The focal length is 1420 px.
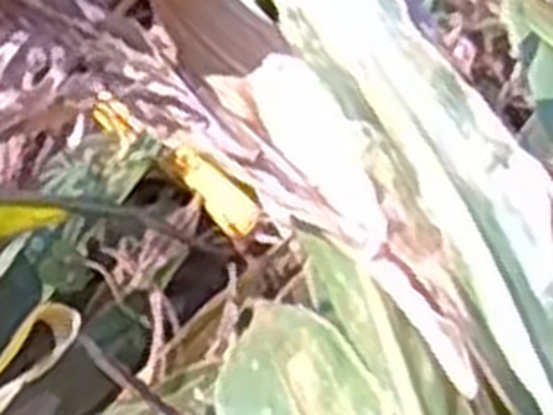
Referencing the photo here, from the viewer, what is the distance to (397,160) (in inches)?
32.61

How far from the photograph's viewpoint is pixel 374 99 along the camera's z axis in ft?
2.895

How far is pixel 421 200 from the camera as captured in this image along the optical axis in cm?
82.5

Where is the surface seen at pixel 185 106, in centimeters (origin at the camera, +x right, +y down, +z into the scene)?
(-6.5, -7.2, 102.5)

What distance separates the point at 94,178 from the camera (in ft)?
5.444

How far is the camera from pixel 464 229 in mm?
818

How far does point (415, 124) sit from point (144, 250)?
0.693m

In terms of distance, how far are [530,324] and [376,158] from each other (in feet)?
0.435

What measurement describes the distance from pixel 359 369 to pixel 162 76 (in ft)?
0.884

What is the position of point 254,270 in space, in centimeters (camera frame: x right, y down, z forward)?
(-1.9, 5.4, 121.9)

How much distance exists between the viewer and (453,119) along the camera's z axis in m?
0.842

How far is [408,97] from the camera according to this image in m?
0.865

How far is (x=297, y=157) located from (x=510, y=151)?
223 mm

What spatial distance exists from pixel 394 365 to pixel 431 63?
184mm

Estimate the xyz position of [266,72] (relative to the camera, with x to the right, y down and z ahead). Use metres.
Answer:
(-0.007, -0.097, 1.041)

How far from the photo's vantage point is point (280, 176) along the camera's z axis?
0.993 metres

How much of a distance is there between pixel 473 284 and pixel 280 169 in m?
0.236

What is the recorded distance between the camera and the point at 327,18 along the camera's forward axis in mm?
924
